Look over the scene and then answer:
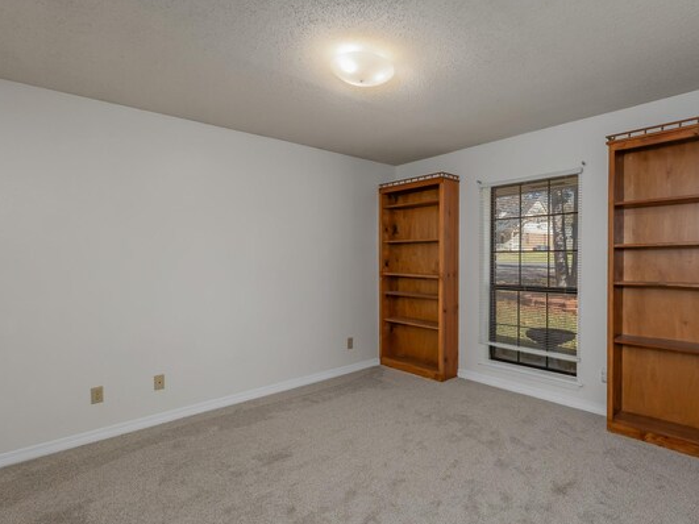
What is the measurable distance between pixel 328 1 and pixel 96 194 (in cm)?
220

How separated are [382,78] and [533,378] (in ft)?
9.64

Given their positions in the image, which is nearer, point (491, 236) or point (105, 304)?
point (105, 304)

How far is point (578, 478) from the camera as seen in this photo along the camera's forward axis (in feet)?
7.42

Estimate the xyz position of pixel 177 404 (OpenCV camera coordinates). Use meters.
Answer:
(-1.40, 1.17, 3.39)

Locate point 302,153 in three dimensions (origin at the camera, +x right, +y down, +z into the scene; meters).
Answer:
(-0.47, -1.11, 4.17)

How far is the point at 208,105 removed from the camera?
312 cm

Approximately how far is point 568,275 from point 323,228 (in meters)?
2.43

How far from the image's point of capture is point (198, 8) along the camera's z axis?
75.8 inches

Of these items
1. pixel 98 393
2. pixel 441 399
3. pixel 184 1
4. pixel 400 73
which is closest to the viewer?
pixel 184 1

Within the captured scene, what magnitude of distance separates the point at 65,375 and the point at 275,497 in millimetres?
1777

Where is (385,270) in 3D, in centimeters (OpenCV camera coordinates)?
(44, 10, 481)

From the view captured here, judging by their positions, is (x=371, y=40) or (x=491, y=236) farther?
(x=491, y=236)

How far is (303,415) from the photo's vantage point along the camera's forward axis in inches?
131

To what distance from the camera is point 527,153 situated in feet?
12.1

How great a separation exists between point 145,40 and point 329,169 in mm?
2372

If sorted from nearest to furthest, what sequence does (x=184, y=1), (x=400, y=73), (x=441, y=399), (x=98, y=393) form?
(x=184, y=1) < (x=400, y=73) < (x=98, y=393) < (x=441, y=399)

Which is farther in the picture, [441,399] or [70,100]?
[441,399]

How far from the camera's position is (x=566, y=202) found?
3463 millimetres

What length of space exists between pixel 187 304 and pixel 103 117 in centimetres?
152

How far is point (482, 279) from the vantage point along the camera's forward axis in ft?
13.4

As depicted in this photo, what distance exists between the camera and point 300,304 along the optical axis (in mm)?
4168

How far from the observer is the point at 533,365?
373 cm
